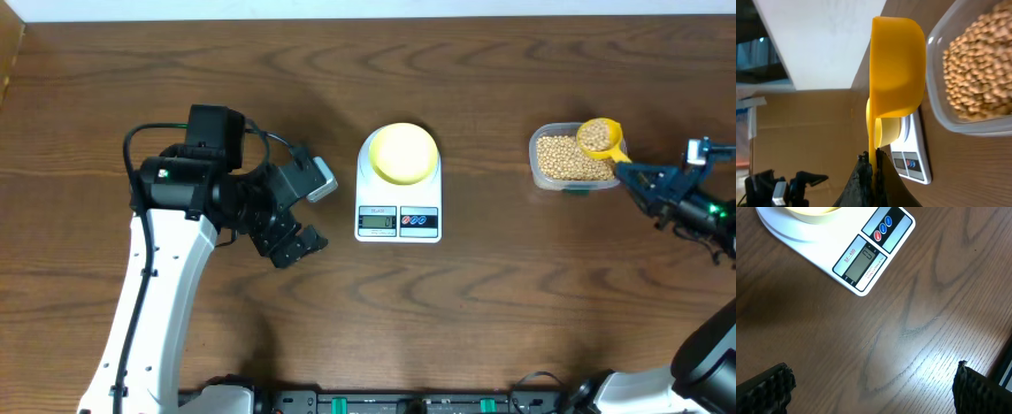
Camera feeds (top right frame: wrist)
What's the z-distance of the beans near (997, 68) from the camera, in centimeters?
about 15.9 cm
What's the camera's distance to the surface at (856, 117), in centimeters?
about 108.2 cm
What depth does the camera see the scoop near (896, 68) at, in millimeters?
about 97 mm
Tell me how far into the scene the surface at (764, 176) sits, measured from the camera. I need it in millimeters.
about 507 mm
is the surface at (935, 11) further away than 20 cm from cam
yes
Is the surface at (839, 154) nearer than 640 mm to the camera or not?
no
